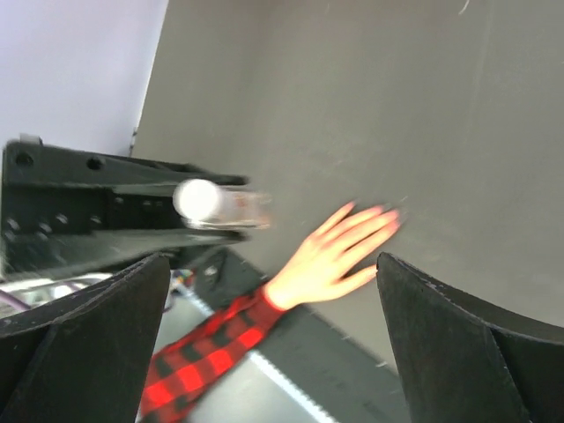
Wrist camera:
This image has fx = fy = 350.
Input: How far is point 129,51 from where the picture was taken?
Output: roughly 684 mm
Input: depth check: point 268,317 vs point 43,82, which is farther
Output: point 43,82
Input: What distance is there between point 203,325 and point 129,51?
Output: roughly 551 mm
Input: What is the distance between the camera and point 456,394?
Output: roughly 84 mm
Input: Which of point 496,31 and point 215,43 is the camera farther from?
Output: point 215,43
